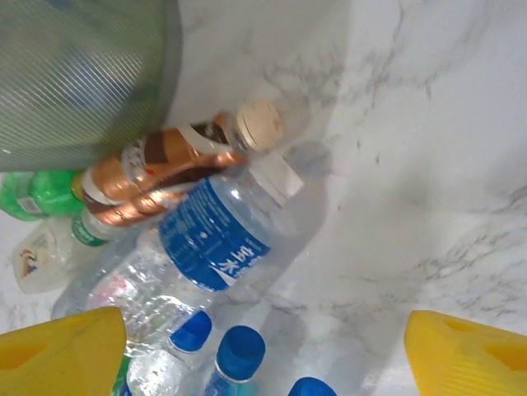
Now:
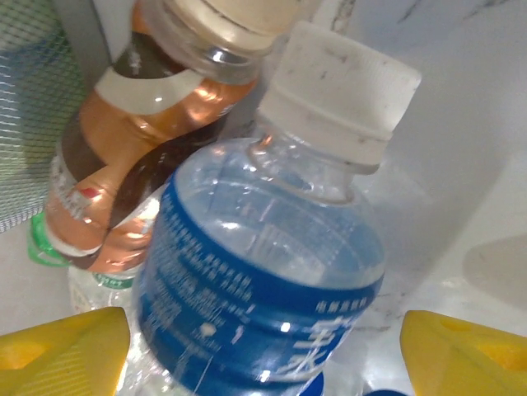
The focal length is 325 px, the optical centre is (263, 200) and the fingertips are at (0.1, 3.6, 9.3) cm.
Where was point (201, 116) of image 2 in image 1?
[221, 163]
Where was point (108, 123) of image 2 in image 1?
[181, 148]
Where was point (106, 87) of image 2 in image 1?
[187, 134]
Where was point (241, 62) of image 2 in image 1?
[246, 150]
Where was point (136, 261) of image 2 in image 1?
[129, 220]
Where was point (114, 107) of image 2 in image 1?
[188, 143]
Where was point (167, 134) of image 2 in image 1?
[203, 163]
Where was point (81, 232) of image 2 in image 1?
[122, 189]
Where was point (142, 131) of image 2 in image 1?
[194, 157]
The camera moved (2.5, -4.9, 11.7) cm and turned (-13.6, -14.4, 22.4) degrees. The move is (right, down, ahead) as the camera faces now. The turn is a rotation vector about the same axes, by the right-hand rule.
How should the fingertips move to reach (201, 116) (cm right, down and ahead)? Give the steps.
Same point in image 1: (221, 163)
Lens distortion: small
Without the rotation = (221, 163) rotated by (13.6, 14.4, -22.4) degrees = (274, 87)
Parallax in x = 274 - 201 = 73 px
Pixels from centre = 274 - 263 = 11 px
Depth = (focal length * move right - pixels from centre * move ahead) / parallax = (325 * 2.5 - 11 * 11.7) / 73 = (812.5 - 128.7) / 73 = 683.8 / 73 = 9.4 cm
Right of the camera = (x - centre x) * depth / focal length = (201 - 263) * 9.4 / 325 = -1.8 cm
Down from the camera = (y - centre y) * depth / focal length = (116 - 200) * 9.4 / 325 = -2.4 cm
Offset = (right, down, depth) - fingertips = (-1.8, -2.4, 9.4) - (0.1, 3.6, 9.3) = (-1.9, -6.0, 0.1) cm
Is that point where the fingertips would close? no
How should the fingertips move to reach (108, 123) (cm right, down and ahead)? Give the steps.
Same point in image 1: (181, 148)
Lens distortion: small
Without the rotation = (181, 148) rotated by (13.6, 14.4, -22.4) degrees = (232, 91)
Parallax in x = 232 - 108 = 124 px
Pixels from centre = 232 - 263 = -31 px
Depth = (focal length * move right - pixels from centre * move ahead) / parallax = (325 * 2.5 - (-31) * 11.7) / 124 = (812.5 - (-362.7)) / 124 = 1175.2 / 124 = 9.5 cm
Right of the camera = (x - centre x) * depth / focal length = (108 - 263) * 9.5 / 325 = -4.5 cm
Down from the camera = (y - centre y) * depth / focal length = (123 - 200) * 9.5 / 325 = -2.3 cm
Offset = (right, down, depth) - fingertips = (-4.5, -2.3, 9.5) - (0.1, 3.6, 9.3) = (-4.6, -5.9, 0.2) cm
Is that point where the fingertips would close? no
